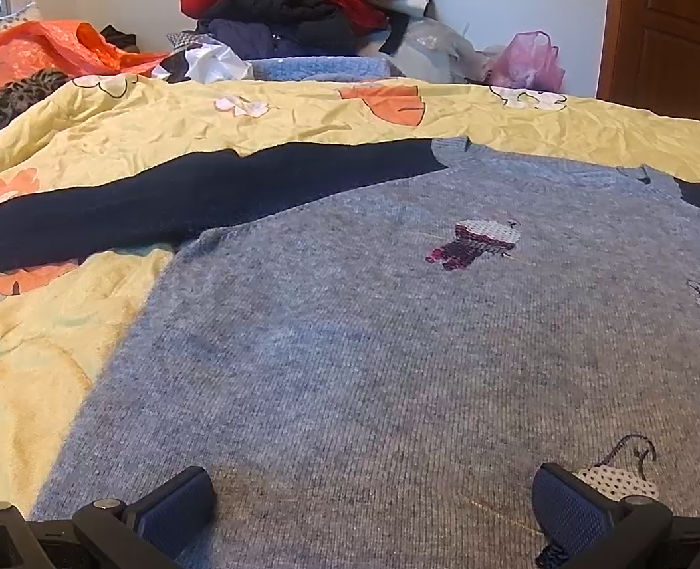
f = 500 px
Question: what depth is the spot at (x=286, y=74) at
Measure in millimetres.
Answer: 833 millimetres

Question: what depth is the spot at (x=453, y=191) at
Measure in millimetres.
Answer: 324 millimetres

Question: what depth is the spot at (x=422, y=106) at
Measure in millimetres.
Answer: 504 millimetres

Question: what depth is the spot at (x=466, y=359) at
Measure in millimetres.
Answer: 183 millimetres

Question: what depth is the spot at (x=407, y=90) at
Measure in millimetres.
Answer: 569 millimetres

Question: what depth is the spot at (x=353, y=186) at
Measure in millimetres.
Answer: 322 millimetres

